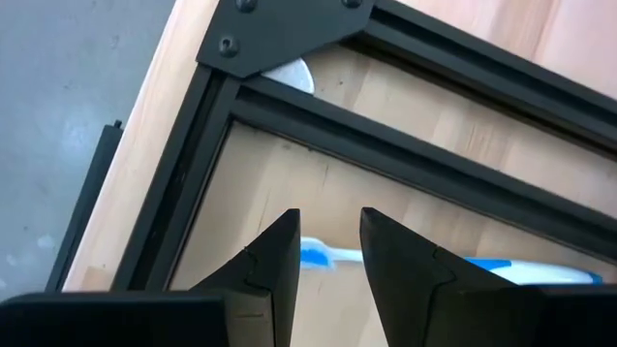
Query: Judging from the image, how far is the point at (148,151) from the blue toothbrush at (323,256) (inches)?
Result: Close to 3.8 inches.
Query: Judging from the image, how far is the point at (305,223) from the point at (615,269) (inches)?
Result: Close to 7.0 inches.
Query: Judging from the image, how far is the point at (122,197) from the point at (348,332) (inches)?
Result: Close to 5.1 inches.
Query: Judging from the image, how far is the point at (99,71) from the point at (253,105) (inches)?
Result: Close to 40.4 inches.
Query: How far off is the blue toothbrush at (323,256) from whoever took this picture (inches)?
Result: 5.7 inches.
Query: How far does the point at (99,71) lie from the point of view of this shot (inches)?
Result: Approximately 36.4 inches.
Query: The point at (348,332) or the point at (253,105): which one is nearer the camera?
Result: The point at (253,105) sits closer.
